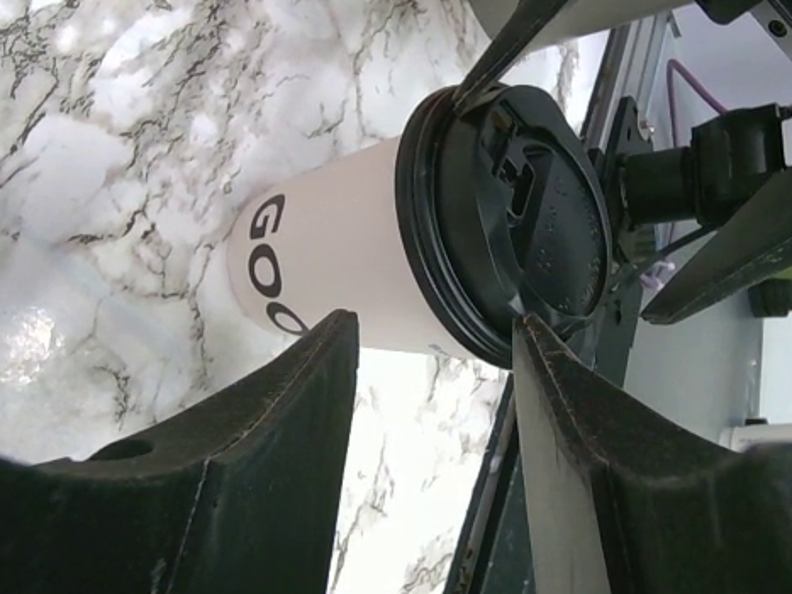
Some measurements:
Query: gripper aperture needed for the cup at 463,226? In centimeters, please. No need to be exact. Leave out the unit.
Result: 8
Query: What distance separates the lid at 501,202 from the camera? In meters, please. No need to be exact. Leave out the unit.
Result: 0.19
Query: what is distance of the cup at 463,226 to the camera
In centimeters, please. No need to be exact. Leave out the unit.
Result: 18
